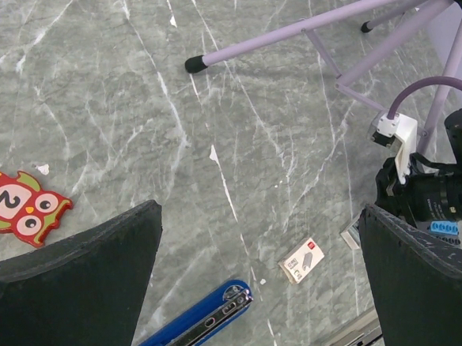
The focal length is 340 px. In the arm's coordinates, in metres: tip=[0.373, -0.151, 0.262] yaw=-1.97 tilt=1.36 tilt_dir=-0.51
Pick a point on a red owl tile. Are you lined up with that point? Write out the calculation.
Red owl tile: pixel (19, 208)
Where the gripper would land if lowered vertically: (153, 275)
Offset right in the image ≈ -0.125 m
Offset up in the image ≈ 0.044 m
Image right, in the arm's axes = (cos(yaw), sin(yaw)) = (cos(-1.97), sin(-1.97)) = (-0.389, -0.921)
Image up, in the arm's axes = (-sin(yaw), cos(yaw)) = (0.921, -0.389)
Move = offset right * image right + offset up * image up = -0.125 * (-0.389, -0.921) + 0.044 * (0.921, -0.389) = (0.089, 0.098) m
Goal = tip + move = (0.373, -0.151) + (0.089, 0.098) = (0.462, -0.053) m
Distance to move = sqrt(0.089^2 + 0.098^2) = 0.132 m
Lined up (within 0.02 m)? 0.132 >= 0.02, so no
